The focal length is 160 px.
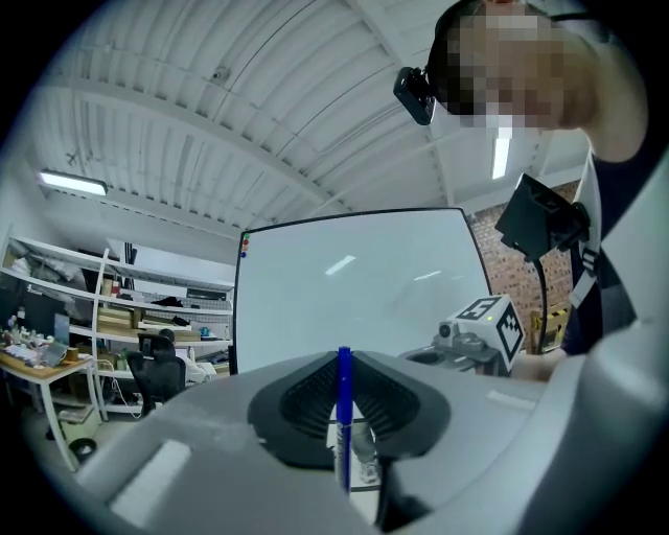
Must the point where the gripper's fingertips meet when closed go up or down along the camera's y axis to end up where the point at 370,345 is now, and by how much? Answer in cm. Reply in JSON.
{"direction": "down", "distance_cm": 22.3}

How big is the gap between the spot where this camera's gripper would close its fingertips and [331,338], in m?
0.506

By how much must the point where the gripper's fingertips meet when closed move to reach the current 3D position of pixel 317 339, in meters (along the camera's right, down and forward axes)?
(-0.093, 0.208, 0.466)

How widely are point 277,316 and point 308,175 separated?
1.717 meters

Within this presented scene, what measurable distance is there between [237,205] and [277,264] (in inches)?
75.67

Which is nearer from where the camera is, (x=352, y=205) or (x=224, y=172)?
(x=224, y=172)

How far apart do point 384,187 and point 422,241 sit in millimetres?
1675

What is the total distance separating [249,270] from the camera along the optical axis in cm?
67.9

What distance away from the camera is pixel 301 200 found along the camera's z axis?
6.644 ft

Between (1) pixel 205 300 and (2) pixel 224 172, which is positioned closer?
(2) pixel 224 172

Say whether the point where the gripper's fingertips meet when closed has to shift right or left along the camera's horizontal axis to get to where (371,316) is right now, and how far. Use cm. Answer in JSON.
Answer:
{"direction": "right", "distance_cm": 11.4}

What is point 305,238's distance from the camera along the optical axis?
699mm

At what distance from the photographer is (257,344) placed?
0.585m

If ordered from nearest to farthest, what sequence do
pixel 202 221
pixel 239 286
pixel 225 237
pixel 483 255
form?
pixel 239 286, pixel 483 255, pixel 202 221, pixel 225 237

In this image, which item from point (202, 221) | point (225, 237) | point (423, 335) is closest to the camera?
point (423, 335)

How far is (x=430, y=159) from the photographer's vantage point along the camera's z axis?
149.9 cm

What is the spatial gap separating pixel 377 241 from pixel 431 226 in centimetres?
27.4

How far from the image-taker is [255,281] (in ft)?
2.172

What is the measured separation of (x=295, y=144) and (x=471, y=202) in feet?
8.080

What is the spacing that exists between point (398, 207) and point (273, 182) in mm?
1894

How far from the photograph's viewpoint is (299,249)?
68.7 cm

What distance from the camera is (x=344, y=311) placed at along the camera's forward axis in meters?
0.596

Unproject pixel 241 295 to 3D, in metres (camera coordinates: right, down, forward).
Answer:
(-0.443, 0.110, 0.648)

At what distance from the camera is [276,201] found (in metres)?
1.979

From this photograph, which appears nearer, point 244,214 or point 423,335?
point 423,335

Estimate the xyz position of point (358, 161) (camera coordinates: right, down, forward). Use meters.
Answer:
(0.203, -1.211, 1.531)

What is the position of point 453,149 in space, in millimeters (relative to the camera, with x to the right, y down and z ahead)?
(1260, -1349, 1269)
